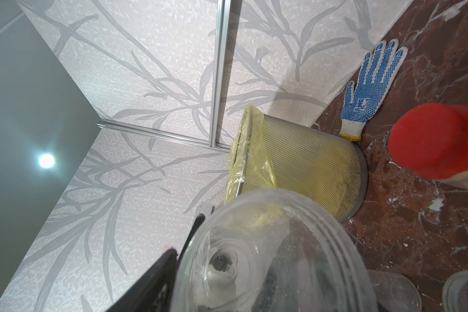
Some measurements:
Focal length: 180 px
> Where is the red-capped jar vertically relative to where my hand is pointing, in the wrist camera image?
Up 30mm.
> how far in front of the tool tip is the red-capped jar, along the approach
88mm.
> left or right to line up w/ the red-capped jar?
Right.
